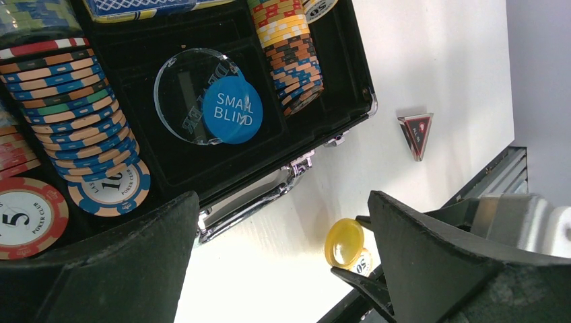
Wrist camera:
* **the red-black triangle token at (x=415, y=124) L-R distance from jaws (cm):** 16 to the right
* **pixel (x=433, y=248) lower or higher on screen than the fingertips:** lower
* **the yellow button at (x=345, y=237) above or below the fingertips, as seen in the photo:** below
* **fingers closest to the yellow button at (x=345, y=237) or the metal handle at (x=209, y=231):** metal handle
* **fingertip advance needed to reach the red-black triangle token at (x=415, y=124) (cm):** 19
